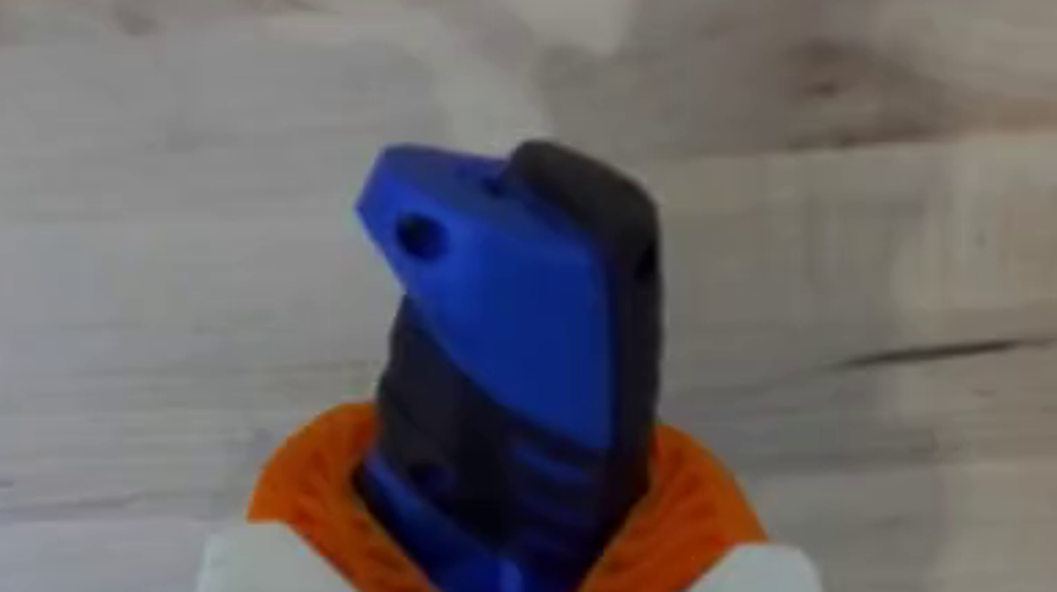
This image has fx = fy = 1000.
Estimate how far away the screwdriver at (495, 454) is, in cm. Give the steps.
Real span ≈ 5.0 cm
Endpoints: (366, 455), (651, 453)
Span in the image = √((651 − 366)² + (455 − 453)²) = 285 px
Depth = focal length × real span ÷ span in the image = 1000 × 5.0 ÷ 285 = 17.5 cm
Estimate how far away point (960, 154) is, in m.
0.26
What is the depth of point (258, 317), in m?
0.28
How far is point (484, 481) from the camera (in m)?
0.17
